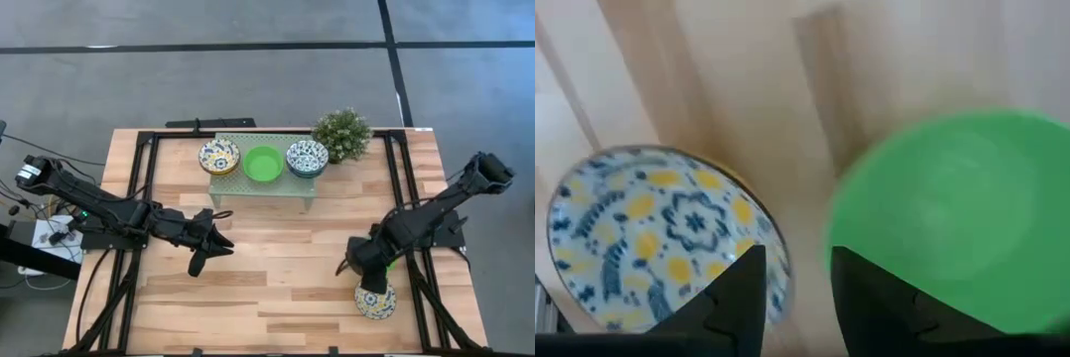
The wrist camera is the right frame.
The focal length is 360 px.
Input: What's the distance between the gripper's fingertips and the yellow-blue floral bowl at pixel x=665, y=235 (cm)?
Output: 12.4 cm
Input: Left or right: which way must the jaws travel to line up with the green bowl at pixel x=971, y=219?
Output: right
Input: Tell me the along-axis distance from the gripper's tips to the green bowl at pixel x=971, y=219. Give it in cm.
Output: 7.6 cm
